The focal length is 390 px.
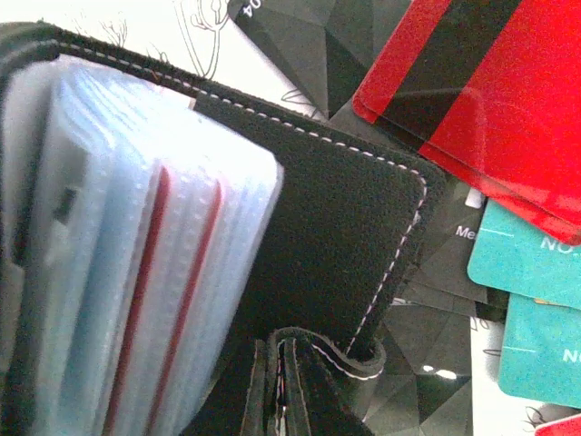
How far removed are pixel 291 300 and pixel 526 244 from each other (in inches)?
2.03

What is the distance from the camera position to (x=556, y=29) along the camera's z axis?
73 mm

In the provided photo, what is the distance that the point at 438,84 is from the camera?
0.080 metres

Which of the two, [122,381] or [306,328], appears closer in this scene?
[122,381]

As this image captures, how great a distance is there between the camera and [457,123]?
0.080 m

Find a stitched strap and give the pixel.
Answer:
(322, 363)

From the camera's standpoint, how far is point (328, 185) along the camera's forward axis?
0.082m

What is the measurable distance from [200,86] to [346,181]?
0.037 meters

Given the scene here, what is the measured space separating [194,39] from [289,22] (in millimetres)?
23

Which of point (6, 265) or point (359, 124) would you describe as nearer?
point (6, 265)

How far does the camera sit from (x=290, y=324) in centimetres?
9.4

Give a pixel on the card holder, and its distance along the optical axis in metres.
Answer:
(340, 227), 0.084 metres

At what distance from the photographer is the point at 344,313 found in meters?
0.090

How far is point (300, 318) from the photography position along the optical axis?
93 millimetres

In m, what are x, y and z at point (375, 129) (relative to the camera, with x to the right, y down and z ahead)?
(0.018, -0.019, 0.085)

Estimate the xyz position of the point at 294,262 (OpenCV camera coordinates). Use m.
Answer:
(0.001, 0.010, 0.090)

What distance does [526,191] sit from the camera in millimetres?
80

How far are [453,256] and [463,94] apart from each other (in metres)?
0.034
